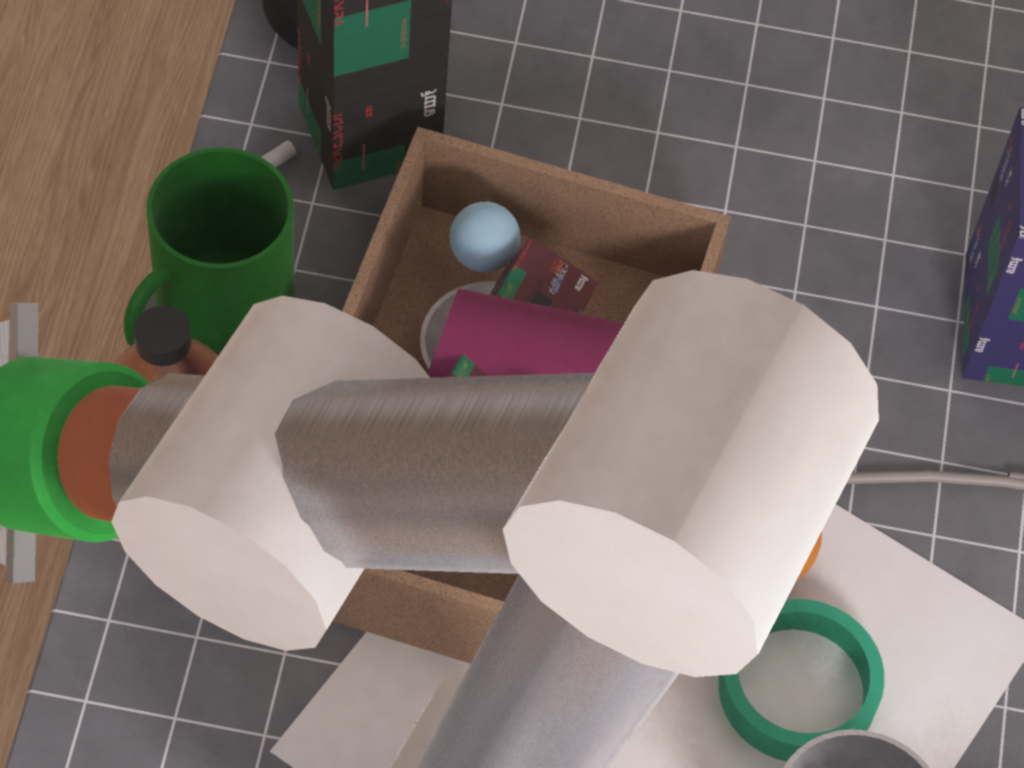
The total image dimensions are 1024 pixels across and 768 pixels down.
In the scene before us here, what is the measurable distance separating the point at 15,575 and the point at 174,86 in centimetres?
144.1

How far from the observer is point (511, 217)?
1.632m

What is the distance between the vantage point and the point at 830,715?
5.098 feet

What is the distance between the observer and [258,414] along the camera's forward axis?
112.1cm

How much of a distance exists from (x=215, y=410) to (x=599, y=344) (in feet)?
1.505

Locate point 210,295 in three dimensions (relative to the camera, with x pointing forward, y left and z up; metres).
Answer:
(1.581, 0.176, 0.052)

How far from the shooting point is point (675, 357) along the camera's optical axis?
988 mm

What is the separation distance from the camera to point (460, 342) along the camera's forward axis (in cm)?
155.2

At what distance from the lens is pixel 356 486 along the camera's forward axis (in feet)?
3.546

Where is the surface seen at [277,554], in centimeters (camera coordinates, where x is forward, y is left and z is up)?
(109.7, 9.5, -6.9)

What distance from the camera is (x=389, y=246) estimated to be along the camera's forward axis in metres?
1.639

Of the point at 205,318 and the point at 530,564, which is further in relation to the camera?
the point at 205,318

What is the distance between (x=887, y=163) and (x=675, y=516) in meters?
0.854

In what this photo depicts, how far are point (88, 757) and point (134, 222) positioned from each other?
113.9cm

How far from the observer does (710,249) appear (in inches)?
63.96

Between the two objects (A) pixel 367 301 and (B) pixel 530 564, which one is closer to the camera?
(B) pixel 530 564

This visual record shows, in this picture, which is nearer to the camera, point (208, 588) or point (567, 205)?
point (208, 588)
